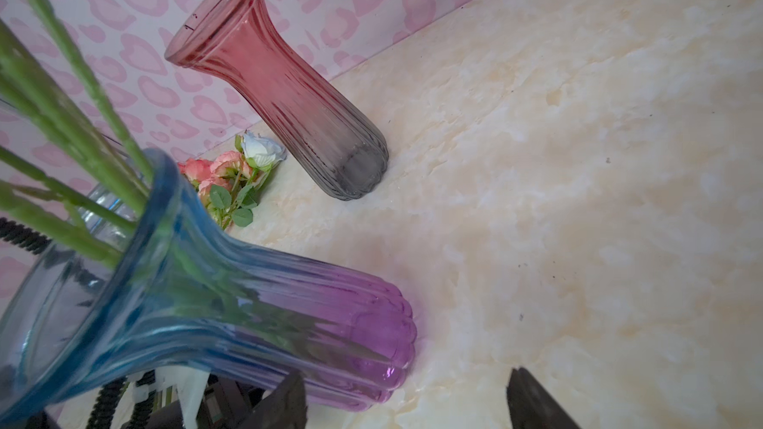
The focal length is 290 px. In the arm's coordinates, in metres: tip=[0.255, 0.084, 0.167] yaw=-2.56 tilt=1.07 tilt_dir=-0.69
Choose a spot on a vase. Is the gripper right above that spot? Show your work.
Vase: pixel (228, 43)
Spot straight below the gripper: (504, 394)
Gap right in the picture ≈ -0.126 m
Gap up in the picture ≈ 0.216 m
Picture right, in the arm's axes = (cos(yaw), sin(yaw)) = (cos(-2.56), sin(-2.56)) = (-0.836, -0.549)
Picture up, in the arm's axes = (-sin(yaw), cos(yaw)) = (0.549, -0.836)
Move = gap right * picture right + gap up * picture up = -0.126 * (-0.836, -0.549) + 0.216 * (0.549, -0.836) = (0.224, -0.111) m
New position = tip + move = (0.255, 0.084) + (0.224, -0.111) = (0.479, -0.027) m
Distance to move = sqrt(0.224^2 + (-0.111)^2) = 0.250 m
Lined up (within 0.02 m)? 0.250 >= 0.02, so no
